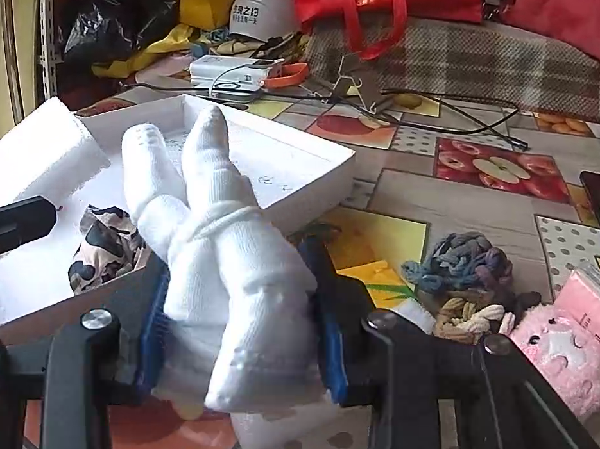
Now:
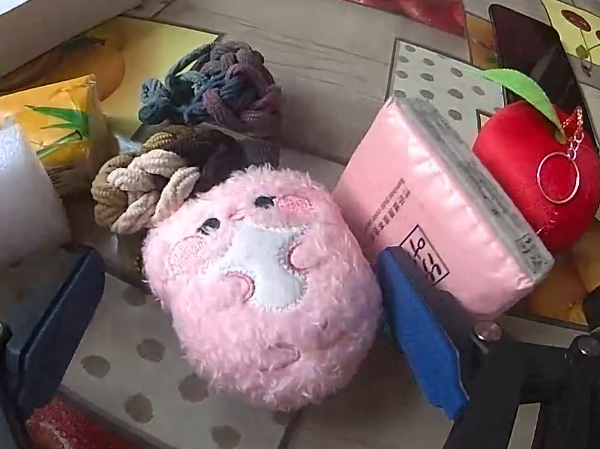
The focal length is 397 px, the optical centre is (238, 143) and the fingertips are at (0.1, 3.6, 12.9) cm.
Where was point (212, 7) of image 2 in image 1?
[405, 199]
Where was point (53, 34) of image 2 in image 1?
[300, 222]
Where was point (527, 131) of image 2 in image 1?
out of view
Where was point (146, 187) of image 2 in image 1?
[489, 327]
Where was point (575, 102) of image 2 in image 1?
out of view
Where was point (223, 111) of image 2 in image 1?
[490, 279]
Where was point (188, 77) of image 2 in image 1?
[440, 259]
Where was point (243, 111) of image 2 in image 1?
[499, 277]
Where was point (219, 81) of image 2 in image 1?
[481, 260]
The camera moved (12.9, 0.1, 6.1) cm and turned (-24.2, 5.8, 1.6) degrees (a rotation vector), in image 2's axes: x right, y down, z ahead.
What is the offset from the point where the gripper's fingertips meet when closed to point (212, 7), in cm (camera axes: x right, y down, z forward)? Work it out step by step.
Same point in image 1: (405, 199)
Lens distortion: too large to triangulate
Estimated depth ≈ 26.1 cm
Right of the camera ≈ -1.8 cm
Down from the camera ≈ -9.4 cm
Offset = (right, down, depth) - fingertips = (-1.8, -9.4, 26.1) - (0.1, 3.6, 12.9) = (-1.9, -13.0, 13.2) cm
Between the fingers? no
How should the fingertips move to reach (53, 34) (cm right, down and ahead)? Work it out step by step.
Same point in image 1: (300, 222)
Lens distortion: too large to triangulate
Estimated depth ≈ 22.0 cm
Right of the camera ≈ -11.5 cm
Down from the camera ≈ -6.7 cm
Offset = (right, down, depth) - fingertips = (-11.5, -6.7, 22.0) - (0.1, 3.6, 12.9) = (-11.6, -10.3, 9.1) cm
Between the fingers? no
